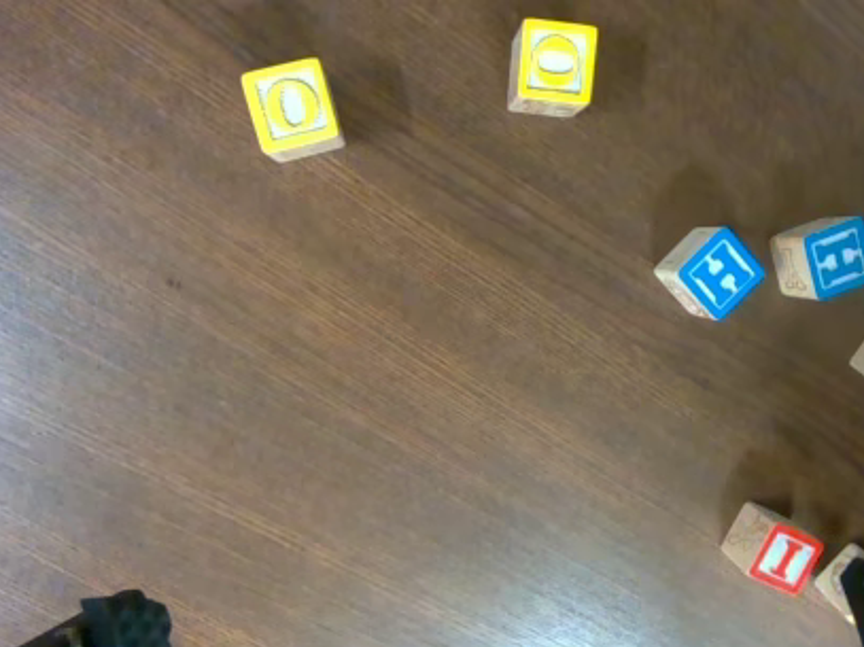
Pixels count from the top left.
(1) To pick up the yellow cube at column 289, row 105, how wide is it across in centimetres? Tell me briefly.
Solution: For the yellow cube at column 289, row 105, the width is 3.0 centimeters.
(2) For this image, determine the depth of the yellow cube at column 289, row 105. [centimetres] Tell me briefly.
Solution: The range from the camera to the yellow cube at column 289, row 105 is 26.3 centimeters.
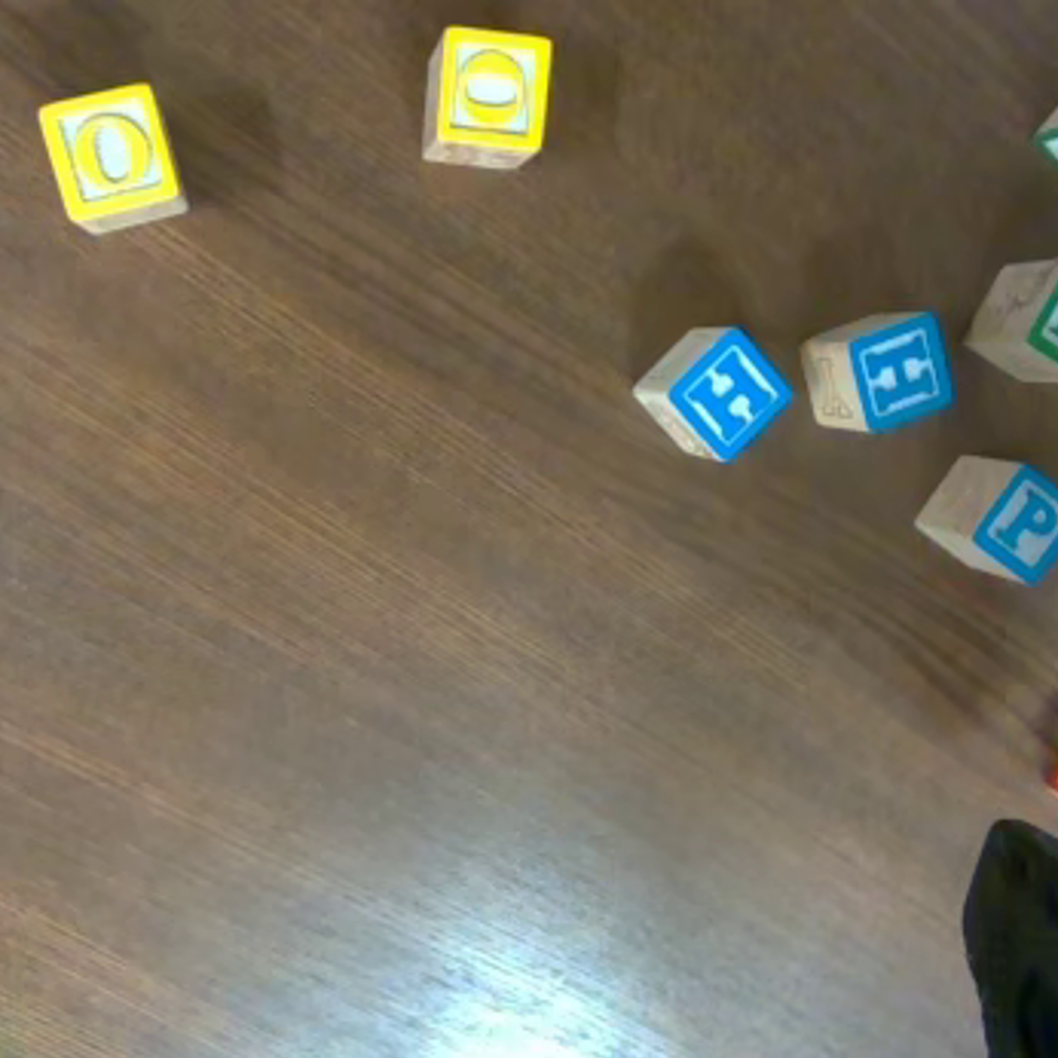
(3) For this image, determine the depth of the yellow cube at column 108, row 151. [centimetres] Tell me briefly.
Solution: The range from the camera to the yellow cube at column 108, row 151 is 26.3 centimeters.
